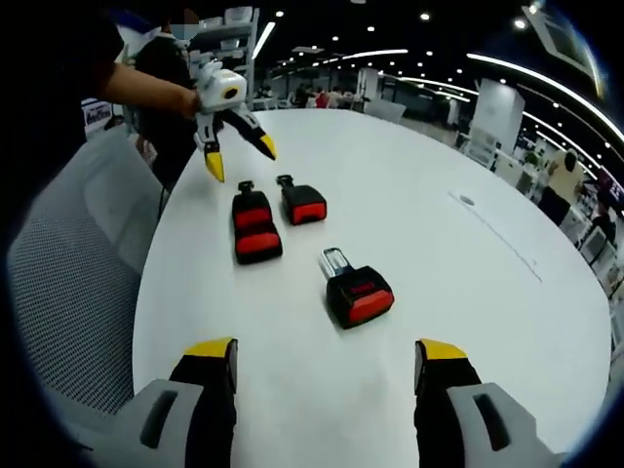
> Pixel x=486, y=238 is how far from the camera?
about 283mm
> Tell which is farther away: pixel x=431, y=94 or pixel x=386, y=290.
pixel x=431, y=94
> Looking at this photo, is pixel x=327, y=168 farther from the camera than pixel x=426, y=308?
yes
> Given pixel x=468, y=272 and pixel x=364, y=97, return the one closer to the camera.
pixel x=468, y=272
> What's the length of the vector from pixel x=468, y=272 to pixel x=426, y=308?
about 103mm
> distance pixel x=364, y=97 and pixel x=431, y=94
about 1956mm
